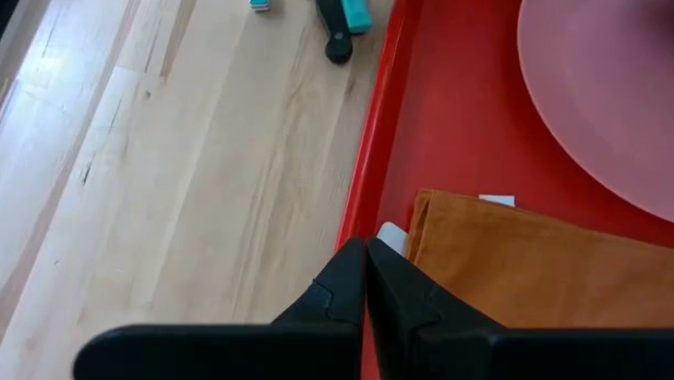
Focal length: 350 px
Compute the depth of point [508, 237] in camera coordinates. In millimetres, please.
About 217 mm.
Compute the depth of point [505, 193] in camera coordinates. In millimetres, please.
About 244 mm.
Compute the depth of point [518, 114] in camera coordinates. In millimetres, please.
About 257 mm.
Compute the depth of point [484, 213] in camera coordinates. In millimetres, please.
About 214 mm.
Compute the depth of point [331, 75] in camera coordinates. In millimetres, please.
About 268 mm.
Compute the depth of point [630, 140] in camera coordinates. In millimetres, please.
About 246 mm.
